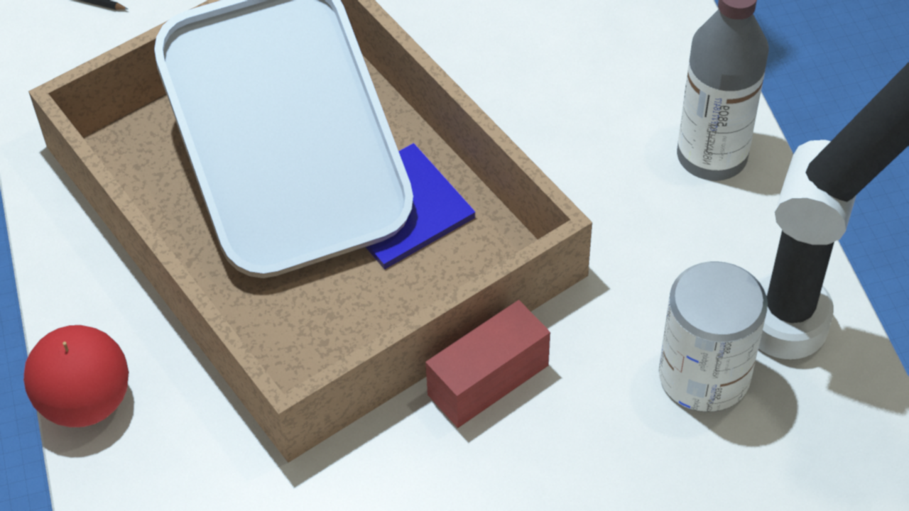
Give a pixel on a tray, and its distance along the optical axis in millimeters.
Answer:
(282, 131), 1463 millimeters

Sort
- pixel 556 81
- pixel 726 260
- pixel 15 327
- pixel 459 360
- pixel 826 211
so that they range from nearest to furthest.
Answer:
pixel 826 211 < pixel 459 360 < pixel 726 260 < pixel 556 81 < pixel 15 327

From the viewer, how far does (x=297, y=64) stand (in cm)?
148.0

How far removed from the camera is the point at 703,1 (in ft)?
5.34

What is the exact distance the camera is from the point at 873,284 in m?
2.31

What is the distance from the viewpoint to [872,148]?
46.44 inches

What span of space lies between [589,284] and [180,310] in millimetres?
339

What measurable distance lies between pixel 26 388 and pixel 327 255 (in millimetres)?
268

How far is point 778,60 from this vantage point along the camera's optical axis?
255.0 cm

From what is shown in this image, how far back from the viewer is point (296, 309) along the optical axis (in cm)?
142.4

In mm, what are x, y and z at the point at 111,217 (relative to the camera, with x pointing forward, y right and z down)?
(1445, -288, -32)

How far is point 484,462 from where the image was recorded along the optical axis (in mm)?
1341

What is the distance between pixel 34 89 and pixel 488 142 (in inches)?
15.51

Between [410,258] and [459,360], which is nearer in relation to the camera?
[459,360]

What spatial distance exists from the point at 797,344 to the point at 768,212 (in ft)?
0.51

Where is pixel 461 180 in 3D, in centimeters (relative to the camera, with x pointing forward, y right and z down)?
(150.2, 0.7, -6.6)

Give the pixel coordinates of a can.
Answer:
(711, 336)

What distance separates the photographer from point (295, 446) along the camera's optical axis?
1332 mm

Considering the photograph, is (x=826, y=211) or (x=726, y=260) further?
(x=726, y=260)
